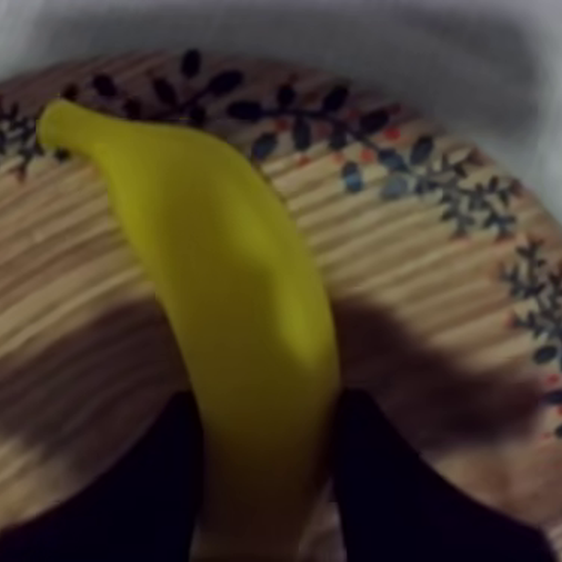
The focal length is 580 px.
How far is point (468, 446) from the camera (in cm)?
15.1
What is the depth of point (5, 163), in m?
0.135
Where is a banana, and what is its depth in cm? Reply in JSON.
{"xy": [221, 269], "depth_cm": 11.9}
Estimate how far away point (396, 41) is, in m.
0.143
